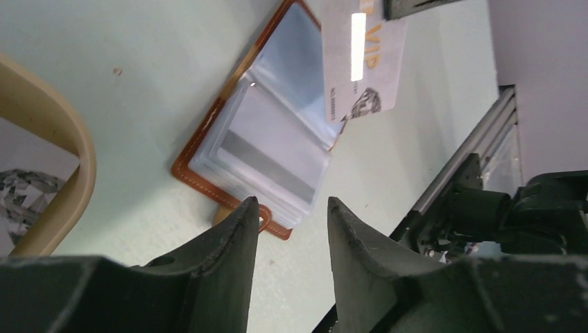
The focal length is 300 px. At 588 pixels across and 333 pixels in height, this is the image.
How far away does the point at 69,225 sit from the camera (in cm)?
11.1

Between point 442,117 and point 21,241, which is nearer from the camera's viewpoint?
point 21,241

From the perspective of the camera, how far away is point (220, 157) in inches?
6.89

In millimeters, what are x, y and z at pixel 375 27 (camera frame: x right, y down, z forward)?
(46, -80, 170)

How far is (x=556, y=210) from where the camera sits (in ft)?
0.947

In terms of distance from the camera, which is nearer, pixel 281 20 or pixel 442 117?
pixel 281 20

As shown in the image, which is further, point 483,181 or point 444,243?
point 483,181

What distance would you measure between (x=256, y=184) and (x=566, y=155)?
650 millimetres

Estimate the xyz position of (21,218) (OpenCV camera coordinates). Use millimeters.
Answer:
(-115, 21, 125)

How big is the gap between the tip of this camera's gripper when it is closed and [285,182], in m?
0.060

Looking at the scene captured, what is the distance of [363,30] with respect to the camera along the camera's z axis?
168mm

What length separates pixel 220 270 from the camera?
7.1cm

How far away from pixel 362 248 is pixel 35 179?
138 mm

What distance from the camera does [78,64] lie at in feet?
0.473

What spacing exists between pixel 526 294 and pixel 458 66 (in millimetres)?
453

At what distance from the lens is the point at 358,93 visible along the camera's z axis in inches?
7.47

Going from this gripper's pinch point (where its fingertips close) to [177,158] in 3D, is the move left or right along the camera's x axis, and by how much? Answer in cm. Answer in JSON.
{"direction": "left", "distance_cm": 6.8}

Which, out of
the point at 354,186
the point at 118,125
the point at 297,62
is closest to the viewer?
the point at 118,125

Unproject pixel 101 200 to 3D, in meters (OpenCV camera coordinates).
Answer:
(-0.101, 0.017, 0.155)

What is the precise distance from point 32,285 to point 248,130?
159mm

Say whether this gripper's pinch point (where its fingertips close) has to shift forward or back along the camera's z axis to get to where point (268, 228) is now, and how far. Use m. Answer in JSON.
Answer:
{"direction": "forward", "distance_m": 0.069}

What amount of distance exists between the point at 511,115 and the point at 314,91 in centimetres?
51.7

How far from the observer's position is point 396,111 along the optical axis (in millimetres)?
320

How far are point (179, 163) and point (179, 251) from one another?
0.105m

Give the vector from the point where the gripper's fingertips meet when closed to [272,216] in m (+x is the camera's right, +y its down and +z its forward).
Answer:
(-0.015, 0.016, 0.057)

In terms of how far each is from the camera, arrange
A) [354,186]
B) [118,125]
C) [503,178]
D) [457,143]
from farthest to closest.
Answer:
[503,178]
[457,143]
[354,186]
[118,125]

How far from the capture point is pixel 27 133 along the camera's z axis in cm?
12.4
